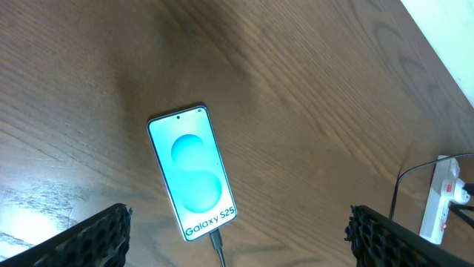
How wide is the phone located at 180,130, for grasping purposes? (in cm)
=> The phone located at 180,130: about 7.0 centimeters.
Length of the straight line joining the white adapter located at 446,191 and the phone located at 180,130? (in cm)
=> I'd say 60.8 centimeters.
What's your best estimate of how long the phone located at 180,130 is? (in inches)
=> Somewhere around 5.7 inches.
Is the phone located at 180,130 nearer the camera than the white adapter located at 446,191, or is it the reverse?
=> That would be the phone.
